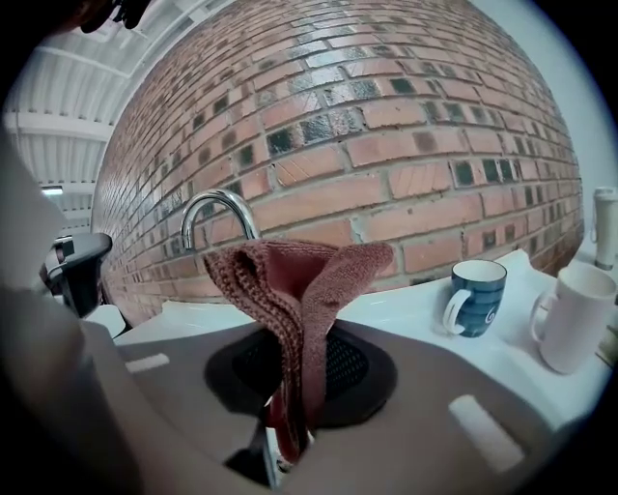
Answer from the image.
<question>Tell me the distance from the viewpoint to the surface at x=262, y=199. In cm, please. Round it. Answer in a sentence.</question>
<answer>Relative to the camera, the surface at x=262, y=199 sits at a depth of 25 cm.</answer>
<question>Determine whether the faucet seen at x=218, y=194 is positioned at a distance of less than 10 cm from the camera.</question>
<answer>Nope</answer>
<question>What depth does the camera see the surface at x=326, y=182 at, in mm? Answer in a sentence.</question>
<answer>Along the camera's viewing axis, the surface at x=326, y=182 is 222 mm out.</answer>
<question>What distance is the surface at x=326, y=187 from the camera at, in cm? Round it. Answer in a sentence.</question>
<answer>The surface at x=326, y=187 has a depth from the camera of 22 cm.</answer>
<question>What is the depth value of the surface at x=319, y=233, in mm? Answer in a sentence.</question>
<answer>The distance between the lens and the surface at x=319, y=233 is 239 mm.</answer>
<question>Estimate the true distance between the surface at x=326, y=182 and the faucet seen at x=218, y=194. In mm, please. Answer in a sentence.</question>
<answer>The distance separating the surface at x=326, y=182 and the faucet seen at x=218, y=194 is roughly 161 mm.</answer>
